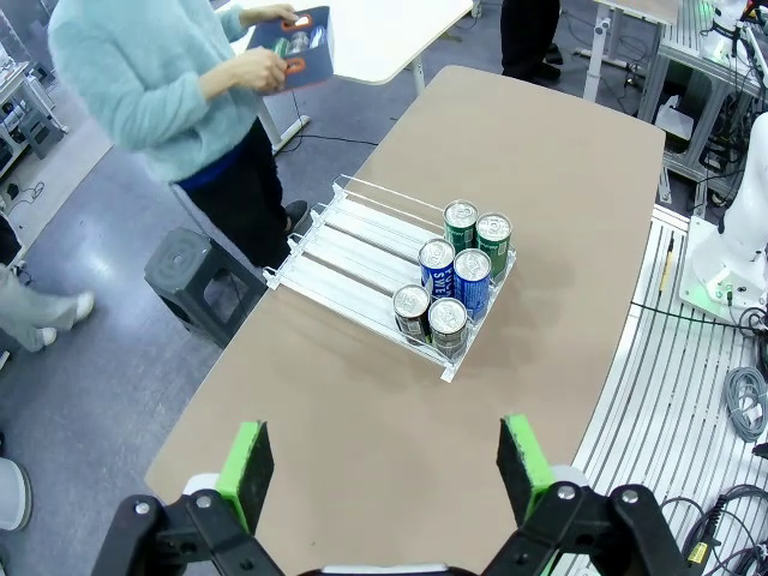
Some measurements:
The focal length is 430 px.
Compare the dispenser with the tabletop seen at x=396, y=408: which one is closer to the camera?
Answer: tabletop
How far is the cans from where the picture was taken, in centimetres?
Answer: 56.9
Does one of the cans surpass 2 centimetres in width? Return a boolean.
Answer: True
